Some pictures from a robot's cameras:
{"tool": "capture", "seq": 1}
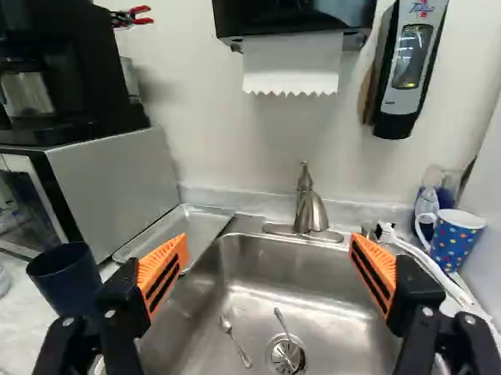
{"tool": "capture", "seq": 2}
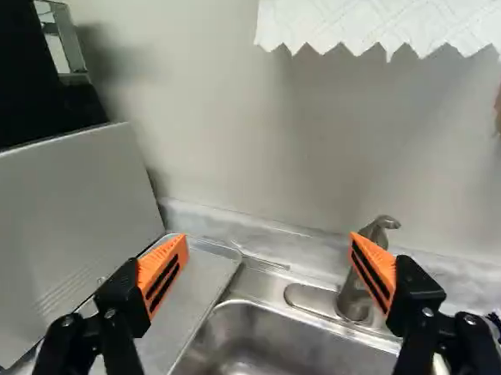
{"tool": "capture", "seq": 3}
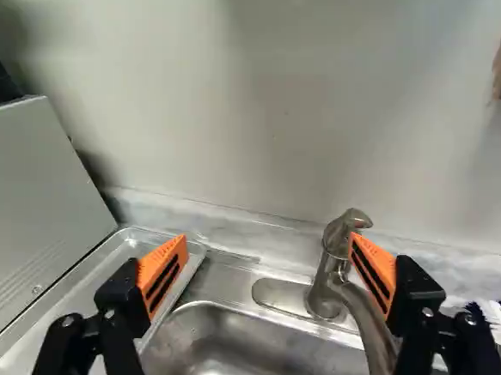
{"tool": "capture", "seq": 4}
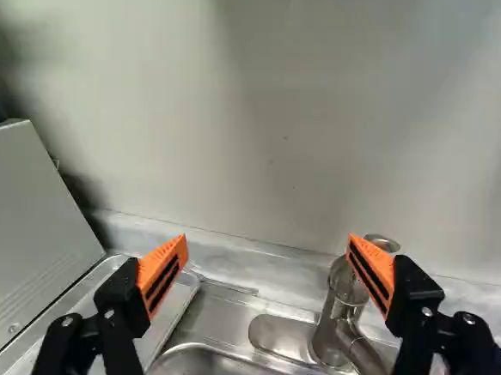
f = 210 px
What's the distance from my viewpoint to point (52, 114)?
401 millimetres.

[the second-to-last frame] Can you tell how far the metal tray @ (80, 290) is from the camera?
404 millimetres.

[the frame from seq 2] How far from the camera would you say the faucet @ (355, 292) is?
316 millimetres.

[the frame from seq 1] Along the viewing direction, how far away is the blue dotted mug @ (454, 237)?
422 millimetres.

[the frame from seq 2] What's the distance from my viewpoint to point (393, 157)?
329 millimetres.

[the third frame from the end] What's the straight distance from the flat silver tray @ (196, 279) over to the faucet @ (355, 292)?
329 millimetres.

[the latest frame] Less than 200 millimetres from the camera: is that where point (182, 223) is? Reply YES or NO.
NO.

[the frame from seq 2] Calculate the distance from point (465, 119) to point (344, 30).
277 millimetres.

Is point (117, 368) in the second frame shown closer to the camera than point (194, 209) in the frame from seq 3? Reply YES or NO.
YES.

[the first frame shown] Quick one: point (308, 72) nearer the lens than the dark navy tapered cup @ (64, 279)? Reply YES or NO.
NO.

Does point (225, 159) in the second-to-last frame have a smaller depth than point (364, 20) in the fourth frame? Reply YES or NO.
NO.

